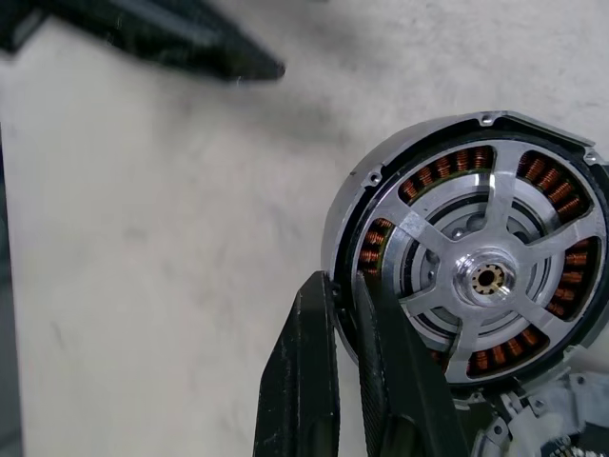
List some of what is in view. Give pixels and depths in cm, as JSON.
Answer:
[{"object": "motor housing", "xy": [471, 276], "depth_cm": 9.2}]

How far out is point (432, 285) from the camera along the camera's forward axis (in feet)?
0.31

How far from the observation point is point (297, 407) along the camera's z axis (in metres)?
0.06

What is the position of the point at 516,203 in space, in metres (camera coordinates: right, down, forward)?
(0.055, -0.006, 0.095)

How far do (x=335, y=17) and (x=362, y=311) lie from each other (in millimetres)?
148

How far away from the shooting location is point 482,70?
0.16 meters

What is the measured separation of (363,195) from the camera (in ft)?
0.31

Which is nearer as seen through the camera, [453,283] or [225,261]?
[453,283]

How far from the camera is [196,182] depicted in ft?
0.51

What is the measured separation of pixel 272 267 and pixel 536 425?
0.312ft

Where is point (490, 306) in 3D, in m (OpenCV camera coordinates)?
(0.048, 0.020, 0.094)

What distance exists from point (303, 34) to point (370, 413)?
0.16m

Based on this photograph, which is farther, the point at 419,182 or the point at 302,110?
the point at 302,110

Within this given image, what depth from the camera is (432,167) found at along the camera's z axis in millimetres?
93

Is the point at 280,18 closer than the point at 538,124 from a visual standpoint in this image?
No

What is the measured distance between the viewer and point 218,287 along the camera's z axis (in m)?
0.15

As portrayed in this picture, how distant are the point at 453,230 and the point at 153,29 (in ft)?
0.30

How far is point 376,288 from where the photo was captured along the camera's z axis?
0.277 ft
